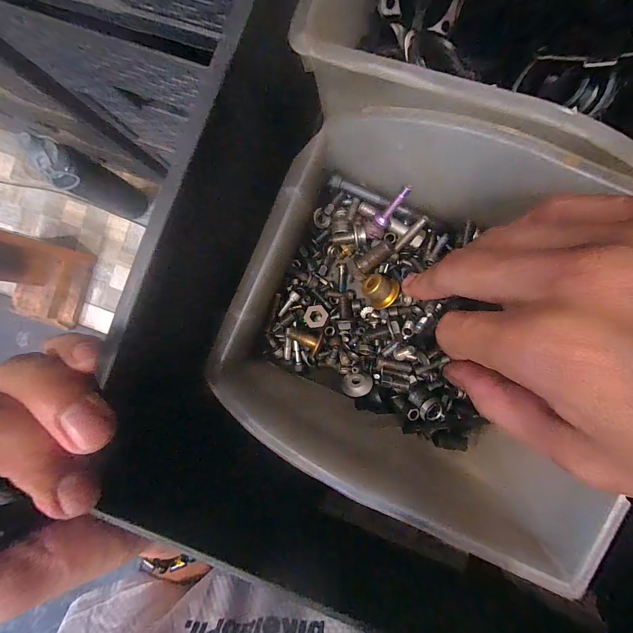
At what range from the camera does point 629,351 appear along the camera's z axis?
7.8cm

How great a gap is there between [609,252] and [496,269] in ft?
0.104

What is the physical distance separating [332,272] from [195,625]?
27.5 centimetres

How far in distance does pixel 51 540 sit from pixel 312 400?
0.427 ft

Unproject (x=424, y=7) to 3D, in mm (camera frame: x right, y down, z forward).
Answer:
(63, -180, 176)

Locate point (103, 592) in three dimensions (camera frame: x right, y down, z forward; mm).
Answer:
(-199, 258, 282)

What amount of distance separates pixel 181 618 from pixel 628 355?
1.026 ft

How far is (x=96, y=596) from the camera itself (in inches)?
11.07

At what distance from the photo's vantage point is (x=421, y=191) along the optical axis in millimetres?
179

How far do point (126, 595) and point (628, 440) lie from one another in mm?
389

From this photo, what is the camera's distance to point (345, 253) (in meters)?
0.219

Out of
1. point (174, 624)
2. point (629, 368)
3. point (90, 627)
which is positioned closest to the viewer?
point (629, 368)

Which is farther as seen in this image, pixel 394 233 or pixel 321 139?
pixel 394 233

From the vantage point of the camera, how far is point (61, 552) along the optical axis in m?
0.114

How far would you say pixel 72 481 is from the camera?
0.108 meters

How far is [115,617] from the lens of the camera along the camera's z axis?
0.256 m

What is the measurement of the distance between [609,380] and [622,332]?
1.3 cm

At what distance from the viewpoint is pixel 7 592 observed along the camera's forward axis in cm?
10.3

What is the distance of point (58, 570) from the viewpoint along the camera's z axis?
4.46 inches

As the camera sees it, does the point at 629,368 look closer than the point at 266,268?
Yes

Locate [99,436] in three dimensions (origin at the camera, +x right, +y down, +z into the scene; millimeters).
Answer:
(-78, 43, 108)

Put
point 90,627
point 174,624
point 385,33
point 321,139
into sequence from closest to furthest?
point 321,139, point 385,33, point 174,624, point 90,627

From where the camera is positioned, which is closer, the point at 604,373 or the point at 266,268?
the point at 604,373
